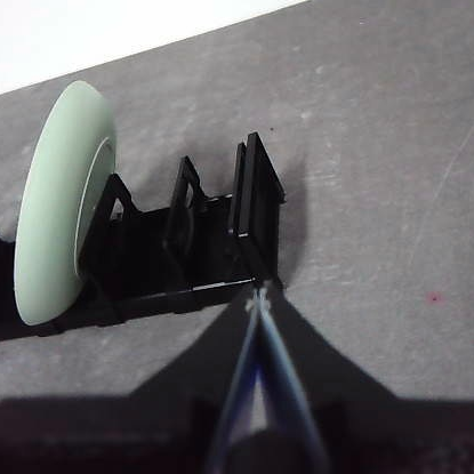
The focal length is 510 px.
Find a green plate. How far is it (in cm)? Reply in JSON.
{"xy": [65, 201], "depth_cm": 34.6}
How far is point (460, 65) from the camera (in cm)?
52.8
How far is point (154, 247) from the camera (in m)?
0.481
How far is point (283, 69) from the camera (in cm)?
64.4
